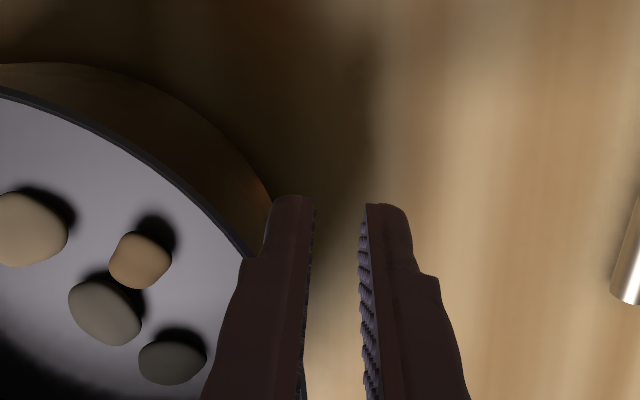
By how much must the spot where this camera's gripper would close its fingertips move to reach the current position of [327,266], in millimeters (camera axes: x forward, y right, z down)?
(80, -2, 19)

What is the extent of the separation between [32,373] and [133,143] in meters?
0.172

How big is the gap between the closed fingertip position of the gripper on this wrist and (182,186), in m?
0.044

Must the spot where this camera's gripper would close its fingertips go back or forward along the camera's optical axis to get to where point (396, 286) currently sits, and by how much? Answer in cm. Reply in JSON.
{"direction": "back", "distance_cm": 4.5}

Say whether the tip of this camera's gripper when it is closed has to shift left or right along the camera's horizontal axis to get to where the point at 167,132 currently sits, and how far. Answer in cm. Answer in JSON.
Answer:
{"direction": "left", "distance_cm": 4.8}

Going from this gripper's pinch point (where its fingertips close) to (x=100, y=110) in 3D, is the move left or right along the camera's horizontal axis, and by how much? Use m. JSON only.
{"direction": "left", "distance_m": 0.060}

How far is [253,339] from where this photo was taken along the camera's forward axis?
10.3cm

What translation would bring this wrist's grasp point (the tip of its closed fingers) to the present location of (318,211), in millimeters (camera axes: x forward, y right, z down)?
(71, -5, -3)

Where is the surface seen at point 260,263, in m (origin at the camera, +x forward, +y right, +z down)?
(0.127, -0.012, 0.013)

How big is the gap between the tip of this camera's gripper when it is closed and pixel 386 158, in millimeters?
69

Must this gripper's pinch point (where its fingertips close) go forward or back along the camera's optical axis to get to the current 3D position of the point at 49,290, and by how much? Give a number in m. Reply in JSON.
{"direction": "forward", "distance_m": 0.084}

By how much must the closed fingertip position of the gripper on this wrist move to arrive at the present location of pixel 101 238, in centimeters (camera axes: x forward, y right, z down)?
(7.4, -9.1, 0.8)

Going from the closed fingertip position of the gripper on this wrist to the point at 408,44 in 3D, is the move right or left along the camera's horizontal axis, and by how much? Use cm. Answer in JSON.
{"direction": "right", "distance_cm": 2.6}

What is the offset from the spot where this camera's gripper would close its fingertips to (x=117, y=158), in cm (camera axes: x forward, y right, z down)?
(6.0, -8.0, -2.3)

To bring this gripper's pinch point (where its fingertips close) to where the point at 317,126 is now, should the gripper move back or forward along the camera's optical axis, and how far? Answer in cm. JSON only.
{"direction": "forward", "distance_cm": 5.8}

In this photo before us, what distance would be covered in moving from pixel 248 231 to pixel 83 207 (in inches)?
3.97

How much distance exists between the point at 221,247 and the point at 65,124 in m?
0.073

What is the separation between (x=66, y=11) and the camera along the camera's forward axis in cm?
21.3

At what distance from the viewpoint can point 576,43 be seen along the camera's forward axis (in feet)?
0.692

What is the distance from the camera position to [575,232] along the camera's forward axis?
0.782ft
